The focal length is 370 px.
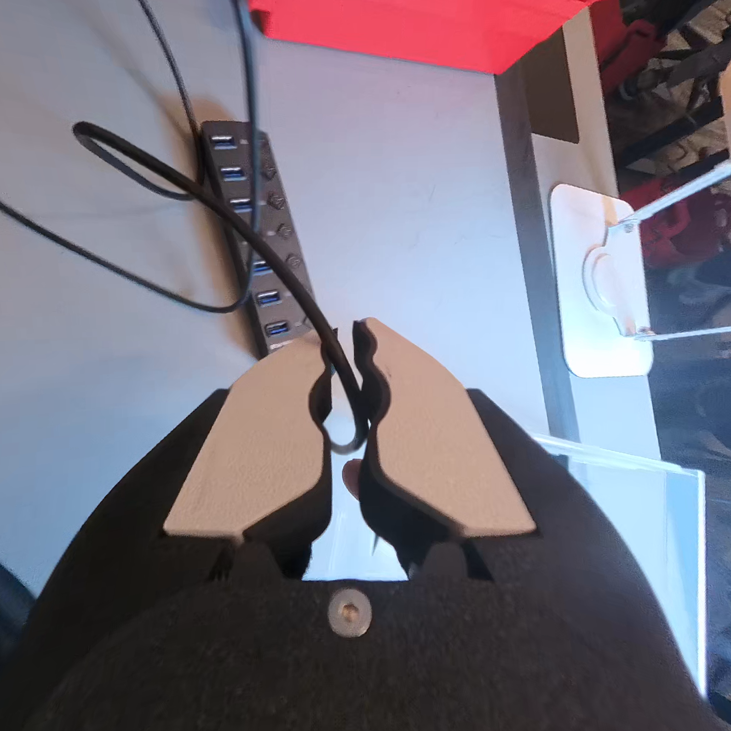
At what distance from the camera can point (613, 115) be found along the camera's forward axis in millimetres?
1834

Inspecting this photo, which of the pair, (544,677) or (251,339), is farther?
(251,339)

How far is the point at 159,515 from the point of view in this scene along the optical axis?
65 mm

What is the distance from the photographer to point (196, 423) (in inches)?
3.30

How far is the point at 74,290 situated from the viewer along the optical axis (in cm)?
21.7

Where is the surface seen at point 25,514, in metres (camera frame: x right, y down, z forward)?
(-0.189, 0.082, 0.200)

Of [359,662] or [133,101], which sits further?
[133,101]

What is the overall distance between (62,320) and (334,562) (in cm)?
24.4

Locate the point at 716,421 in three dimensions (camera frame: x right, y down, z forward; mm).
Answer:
(1497, 236, 1672)

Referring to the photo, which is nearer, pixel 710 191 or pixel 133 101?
pixel 133 101

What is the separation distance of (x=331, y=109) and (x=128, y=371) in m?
0.265

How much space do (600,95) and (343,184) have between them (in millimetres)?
427

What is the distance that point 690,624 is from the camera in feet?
1.028

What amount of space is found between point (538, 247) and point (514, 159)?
100 mm

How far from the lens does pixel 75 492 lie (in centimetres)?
21.1

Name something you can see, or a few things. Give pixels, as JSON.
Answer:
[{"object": "black cable", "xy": [215, 202]}]

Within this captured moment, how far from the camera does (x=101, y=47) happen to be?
0.231 meters

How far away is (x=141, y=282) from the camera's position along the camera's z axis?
0.232 meters
